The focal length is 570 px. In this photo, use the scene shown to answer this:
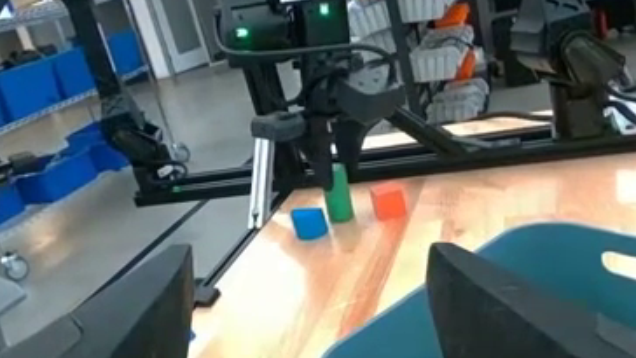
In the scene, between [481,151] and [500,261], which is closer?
[500,261]

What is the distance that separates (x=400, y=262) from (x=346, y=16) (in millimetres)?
248

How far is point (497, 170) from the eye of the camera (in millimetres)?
656

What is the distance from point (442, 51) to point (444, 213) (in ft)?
7.95

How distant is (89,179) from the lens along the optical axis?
335.6 cm

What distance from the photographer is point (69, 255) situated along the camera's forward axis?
306.5cm

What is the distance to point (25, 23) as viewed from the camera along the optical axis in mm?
3342

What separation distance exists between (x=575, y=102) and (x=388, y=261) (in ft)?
0.92

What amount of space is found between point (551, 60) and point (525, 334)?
23.70 inches

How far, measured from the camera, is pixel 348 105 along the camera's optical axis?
580 millimetres

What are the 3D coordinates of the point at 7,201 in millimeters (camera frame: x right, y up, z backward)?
(-1763, -130, -3040)

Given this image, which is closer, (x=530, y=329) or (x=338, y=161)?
(x=530, y=329)

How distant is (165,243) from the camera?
2.92m

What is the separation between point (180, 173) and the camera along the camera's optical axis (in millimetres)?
865

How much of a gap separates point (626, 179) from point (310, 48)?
0.32 metres

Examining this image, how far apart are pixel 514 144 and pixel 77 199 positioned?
3.39m

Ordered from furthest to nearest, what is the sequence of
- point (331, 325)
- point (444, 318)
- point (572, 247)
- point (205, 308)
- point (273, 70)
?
point (273, 70) > point (205, 308) > point (331, 325) > point (572, 247) > point (444, 318)

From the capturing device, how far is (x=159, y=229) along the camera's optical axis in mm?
3108

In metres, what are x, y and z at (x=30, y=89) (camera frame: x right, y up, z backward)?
(-1.610, 0.499, -3.002)

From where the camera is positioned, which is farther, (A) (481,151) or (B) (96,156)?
(B) (96,156)

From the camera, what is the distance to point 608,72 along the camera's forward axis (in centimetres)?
61.4

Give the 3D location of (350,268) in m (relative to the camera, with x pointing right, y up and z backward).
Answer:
(0.028, -0.083, -0.537)

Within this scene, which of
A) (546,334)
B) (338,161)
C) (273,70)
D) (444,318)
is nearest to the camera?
(546,334)
